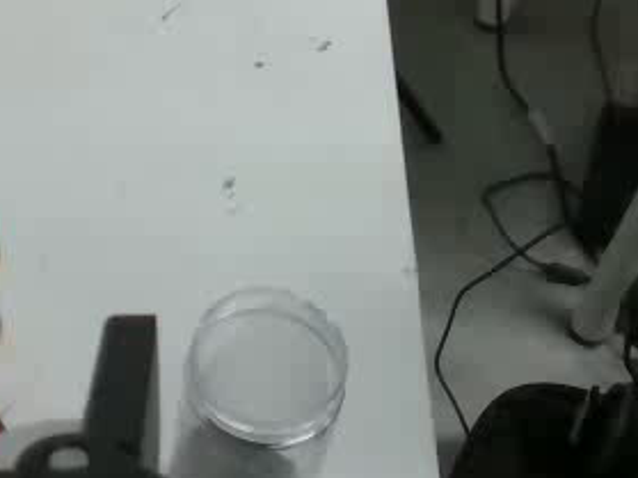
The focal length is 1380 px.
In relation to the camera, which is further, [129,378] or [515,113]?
[515,113]

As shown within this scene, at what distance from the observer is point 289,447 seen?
53.7 cm

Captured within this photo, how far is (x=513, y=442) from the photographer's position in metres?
1.183

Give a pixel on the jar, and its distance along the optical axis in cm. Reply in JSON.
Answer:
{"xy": [264, 378], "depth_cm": 53.5}

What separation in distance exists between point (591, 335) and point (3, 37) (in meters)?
0.770

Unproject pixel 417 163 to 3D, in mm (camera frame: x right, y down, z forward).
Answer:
(109, -84, 1536)

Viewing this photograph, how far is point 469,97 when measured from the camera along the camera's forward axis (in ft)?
5.272

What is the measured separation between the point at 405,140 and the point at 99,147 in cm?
77.6

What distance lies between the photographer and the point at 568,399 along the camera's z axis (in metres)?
1.210

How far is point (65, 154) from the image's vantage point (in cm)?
80.5

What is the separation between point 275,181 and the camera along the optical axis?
0.816 metres

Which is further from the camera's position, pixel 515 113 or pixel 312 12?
pixel 515 113

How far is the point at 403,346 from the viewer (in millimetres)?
761

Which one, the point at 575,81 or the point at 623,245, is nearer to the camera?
the point at 623,245

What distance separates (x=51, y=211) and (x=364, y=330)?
0.190 m

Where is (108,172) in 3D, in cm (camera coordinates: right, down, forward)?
(-12.3, -3.9, 80.2)

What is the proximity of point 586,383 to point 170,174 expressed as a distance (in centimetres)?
71.6

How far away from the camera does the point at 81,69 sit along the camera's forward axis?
2.774 ft
